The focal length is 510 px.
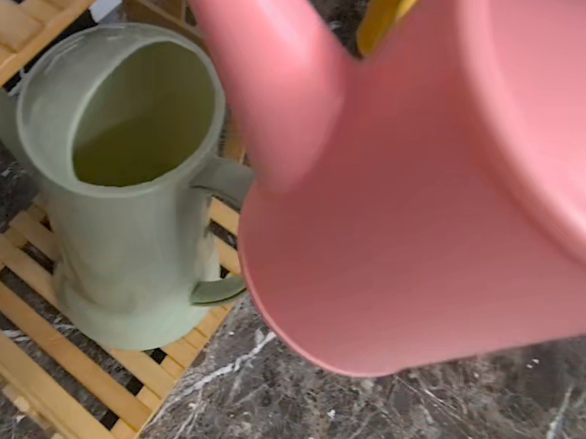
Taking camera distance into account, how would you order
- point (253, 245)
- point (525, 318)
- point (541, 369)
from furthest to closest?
point (541, 369) > point (253, 245) > point (525, 318)

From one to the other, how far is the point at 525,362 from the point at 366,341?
15.35 inches

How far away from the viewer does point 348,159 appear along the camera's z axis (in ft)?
0.45

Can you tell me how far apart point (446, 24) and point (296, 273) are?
0.08 meters

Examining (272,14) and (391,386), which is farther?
(391,386)

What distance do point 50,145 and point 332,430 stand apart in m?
0.32

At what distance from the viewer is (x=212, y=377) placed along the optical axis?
1.429 ft

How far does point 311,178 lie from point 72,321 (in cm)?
31.7

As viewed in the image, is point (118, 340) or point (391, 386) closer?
point (118, 340)

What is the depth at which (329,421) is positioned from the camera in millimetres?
443

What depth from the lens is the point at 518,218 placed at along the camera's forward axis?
110 millimetres

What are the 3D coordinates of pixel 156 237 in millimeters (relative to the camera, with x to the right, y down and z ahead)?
(-79, 9, 289)

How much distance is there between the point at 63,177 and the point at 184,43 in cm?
10.3

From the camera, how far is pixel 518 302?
127mm

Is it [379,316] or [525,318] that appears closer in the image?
[525,318]

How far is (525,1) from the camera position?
11.7 centimetres

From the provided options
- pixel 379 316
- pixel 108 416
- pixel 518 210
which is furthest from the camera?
pixel 108 416

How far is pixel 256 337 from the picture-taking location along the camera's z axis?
0.46 meters

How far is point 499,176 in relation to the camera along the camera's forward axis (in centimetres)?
10.9

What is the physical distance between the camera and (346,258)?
0.489ft

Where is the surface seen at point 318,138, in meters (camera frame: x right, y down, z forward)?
(0.005, -0.019, 0.144)

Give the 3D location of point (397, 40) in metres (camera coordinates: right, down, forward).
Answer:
(0.021, -0.036, 0.129)
